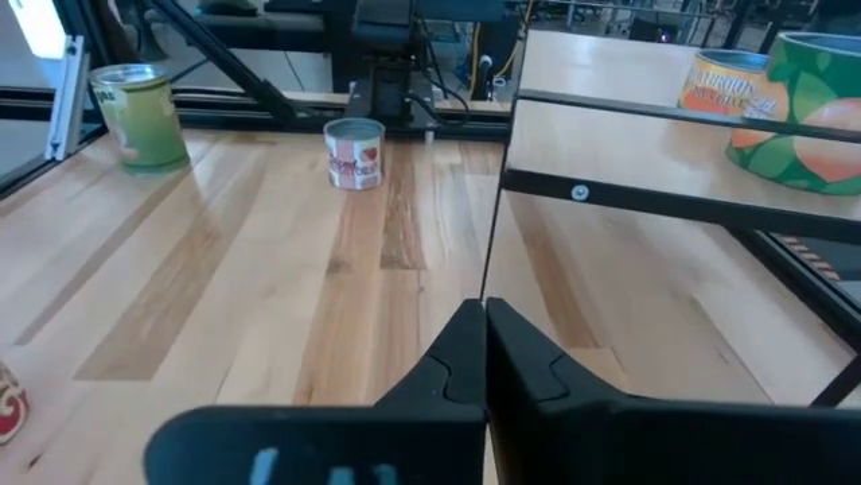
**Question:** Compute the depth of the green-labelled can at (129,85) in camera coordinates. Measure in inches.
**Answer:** The camera is 16.6in from the green-labelled can at (129,85).

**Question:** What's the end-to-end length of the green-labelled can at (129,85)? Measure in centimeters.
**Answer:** Looks like 11.5cm.

